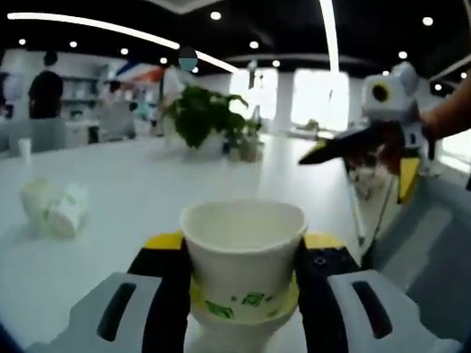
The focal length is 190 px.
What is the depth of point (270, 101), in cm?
563.0
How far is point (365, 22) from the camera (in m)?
2.25
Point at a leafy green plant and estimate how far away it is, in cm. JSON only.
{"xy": [199, 112], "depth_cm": 67.8}
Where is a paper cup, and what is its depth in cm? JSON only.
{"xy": [241, 241], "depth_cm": 12.4}
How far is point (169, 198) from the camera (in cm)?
39.9
